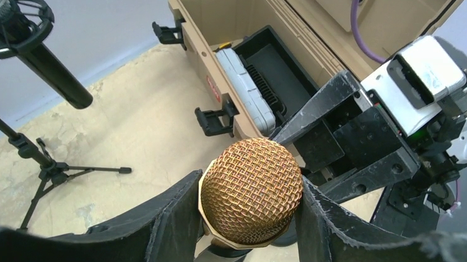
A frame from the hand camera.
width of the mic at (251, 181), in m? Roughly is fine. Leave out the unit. 0.05
